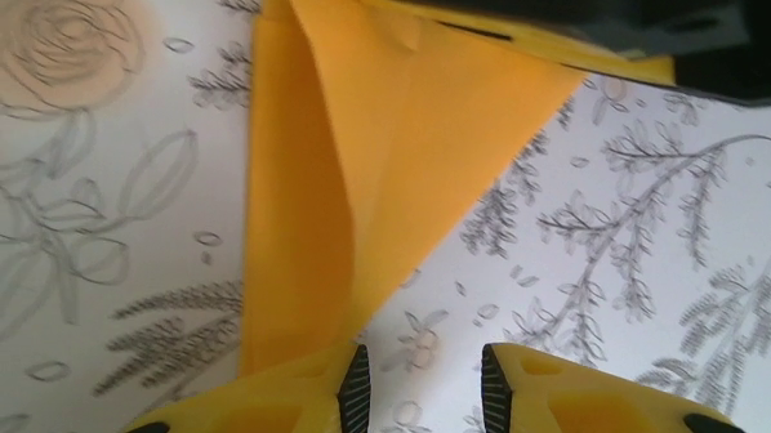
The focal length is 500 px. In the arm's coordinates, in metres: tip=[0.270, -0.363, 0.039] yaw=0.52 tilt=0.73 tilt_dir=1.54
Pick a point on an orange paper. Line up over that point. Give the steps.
Orange paper: pixel (391, 116)
Spot straight below the gripper: (384, 347)
Offset right in the picture: about 0.001 m
Offset up in the picture: about 0.052 m
Picture right, in the arm's axes = (cos(yaw), sin(yaw)) = (cos(0.52), sin(0.52)) = (0.868, 0.497)
Picture up, in the arm's axes = (-sin(yaw), cos(yaw)) = (-0.497, 0.868)
Move = offset right * picture right + offset up * picture up = 0.001 * (0.868, 0.497) + 0.052 * (-0.497, 0.868) = (-0.025, 0.046) m
Goal = tip + move = (0.270, -0.363) + (-0.025, 0.046) = (0.245, -0.317) m
Distance to move = sqrt((-0.025)^2 + 0.046^2) = 0.052 m
Lined up before moving (within 0.02 m)? 0.052 >= 0.02, so no
